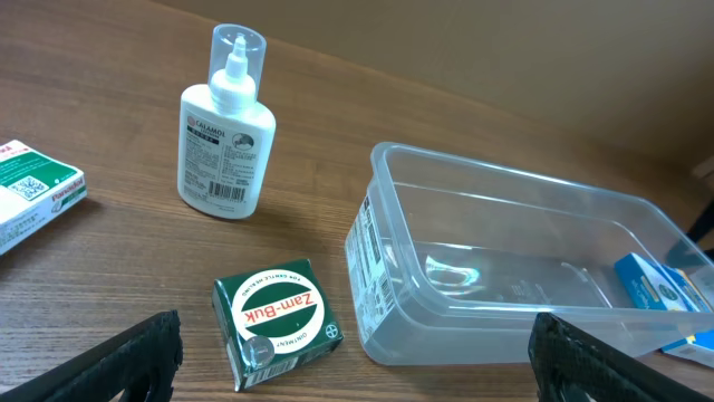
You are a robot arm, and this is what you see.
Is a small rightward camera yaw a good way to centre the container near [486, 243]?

yes

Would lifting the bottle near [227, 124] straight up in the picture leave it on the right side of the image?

no

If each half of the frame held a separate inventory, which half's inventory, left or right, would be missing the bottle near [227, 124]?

right

